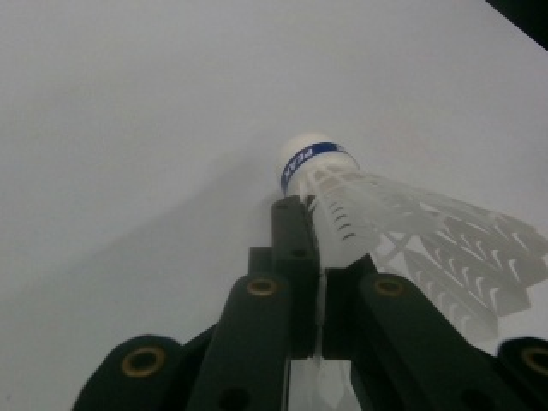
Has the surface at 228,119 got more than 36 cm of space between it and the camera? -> no
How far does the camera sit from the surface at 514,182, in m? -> 0.213 m
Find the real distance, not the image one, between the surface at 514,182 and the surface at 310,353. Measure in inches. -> 7.6 in
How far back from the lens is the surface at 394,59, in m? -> 0.238 m
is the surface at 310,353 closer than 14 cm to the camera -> yes
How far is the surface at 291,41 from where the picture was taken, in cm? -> 21.0 cm
